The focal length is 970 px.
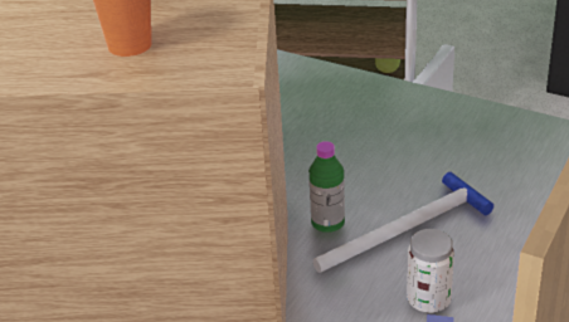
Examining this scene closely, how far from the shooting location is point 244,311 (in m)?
1.392

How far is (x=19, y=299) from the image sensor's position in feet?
4.544

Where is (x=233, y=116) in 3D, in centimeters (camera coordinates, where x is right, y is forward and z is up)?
(-6.3, 119.3, 5.5)

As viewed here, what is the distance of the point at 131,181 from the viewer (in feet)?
4.121

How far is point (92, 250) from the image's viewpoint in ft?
4.357

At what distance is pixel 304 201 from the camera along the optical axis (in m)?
1.746

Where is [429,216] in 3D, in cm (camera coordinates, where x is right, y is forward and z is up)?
(25.1, 167.2, -9.7)

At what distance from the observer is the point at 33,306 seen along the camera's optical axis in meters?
1.392

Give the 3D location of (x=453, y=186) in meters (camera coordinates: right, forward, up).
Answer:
(0.303, 1.728, -0.046)

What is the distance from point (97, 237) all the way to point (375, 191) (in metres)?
0.610

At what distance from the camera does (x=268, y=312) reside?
1.393 meters

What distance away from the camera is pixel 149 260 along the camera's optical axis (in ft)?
4.388

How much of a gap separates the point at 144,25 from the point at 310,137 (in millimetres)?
726

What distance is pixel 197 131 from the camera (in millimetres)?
1207
